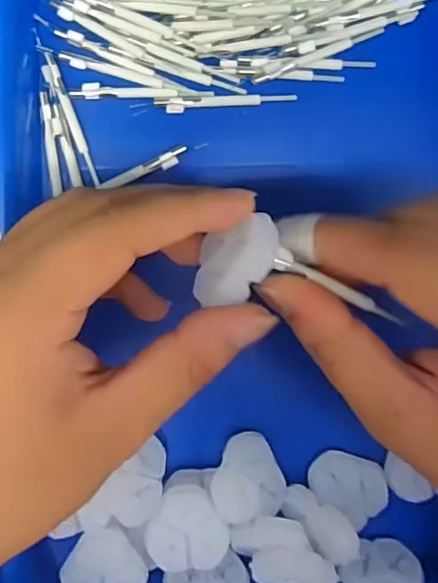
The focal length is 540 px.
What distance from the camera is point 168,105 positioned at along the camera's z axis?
250 millimetres

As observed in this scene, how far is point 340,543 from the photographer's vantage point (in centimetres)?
27.9

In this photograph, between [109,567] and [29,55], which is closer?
[29,55]

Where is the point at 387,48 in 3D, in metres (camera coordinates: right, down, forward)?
(0.085, -0.123, 0.266)

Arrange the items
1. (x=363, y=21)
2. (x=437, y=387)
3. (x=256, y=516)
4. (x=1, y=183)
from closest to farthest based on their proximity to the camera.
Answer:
1. (x=437, y=387)
2. (x=1, y=183)
3. (x=363, y=21)
4. (x=256, y=516)

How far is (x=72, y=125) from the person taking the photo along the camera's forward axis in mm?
246

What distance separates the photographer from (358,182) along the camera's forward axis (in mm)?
278

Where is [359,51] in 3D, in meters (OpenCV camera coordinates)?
(0.071, -0.120, 0.261)

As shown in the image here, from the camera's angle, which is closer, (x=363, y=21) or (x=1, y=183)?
(x=1, y=183)

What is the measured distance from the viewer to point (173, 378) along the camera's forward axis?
0.179 meters

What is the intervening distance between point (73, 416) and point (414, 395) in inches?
4.27

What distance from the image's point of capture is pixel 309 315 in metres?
0.193

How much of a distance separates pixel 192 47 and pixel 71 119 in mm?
68

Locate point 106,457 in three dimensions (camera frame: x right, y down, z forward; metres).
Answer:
(-0.037, 0.050, 0.187)

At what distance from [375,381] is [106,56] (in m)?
0.178

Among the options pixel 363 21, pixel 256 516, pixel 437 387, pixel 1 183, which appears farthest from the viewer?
pixel 256 516

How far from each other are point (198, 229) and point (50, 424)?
0.241ft

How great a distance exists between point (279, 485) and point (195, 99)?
0.187 metres

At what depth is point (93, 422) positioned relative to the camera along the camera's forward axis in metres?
0.175

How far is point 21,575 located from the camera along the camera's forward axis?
0.882 ft

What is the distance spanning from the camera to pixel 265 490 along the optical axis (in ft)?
0.950

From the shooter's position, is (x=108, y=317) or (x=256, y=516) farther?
(x=256, y=516)

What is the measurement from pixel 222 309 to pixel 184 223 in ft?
0.102
